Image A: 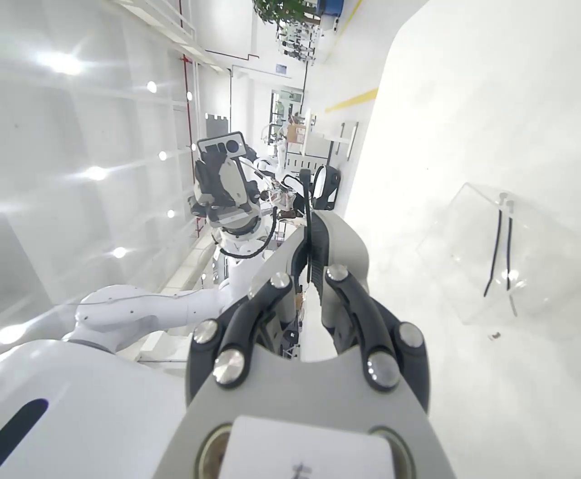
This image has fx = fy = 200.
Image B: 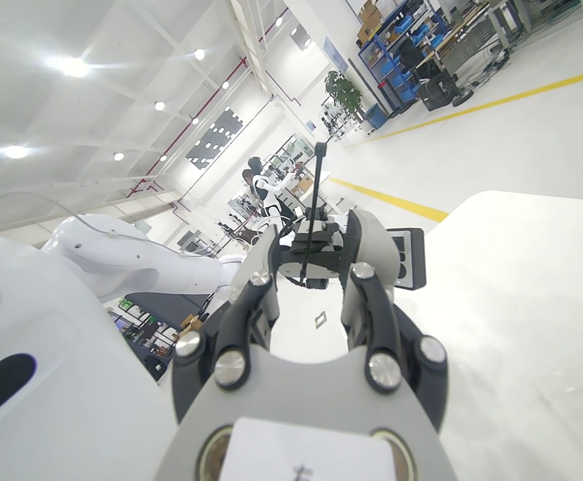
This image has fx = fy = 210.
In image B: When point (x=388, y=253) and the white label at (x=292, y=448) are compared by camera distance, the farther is point (x=388, y=253).
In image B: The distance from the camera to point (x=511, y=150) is 157 cm.
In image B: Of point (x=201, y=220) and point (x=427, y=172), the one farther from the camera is point (x=201, y=220).
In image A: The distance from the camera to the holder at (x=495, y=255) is 19 cm.
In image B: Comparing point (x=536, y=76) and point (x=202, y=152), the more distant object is point (x=202, y=152).
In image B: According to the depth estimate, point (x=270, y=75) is 624 cm from the camera.
